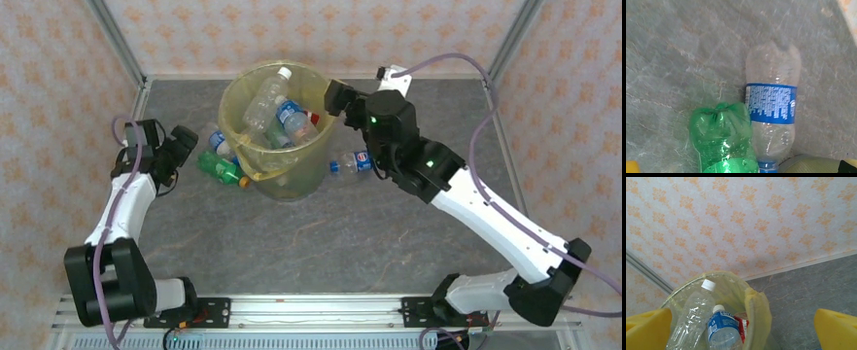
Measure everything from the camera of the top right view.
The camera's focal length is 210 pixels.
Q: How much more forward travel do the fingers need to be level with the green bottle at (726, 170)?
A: about 6.4 cm
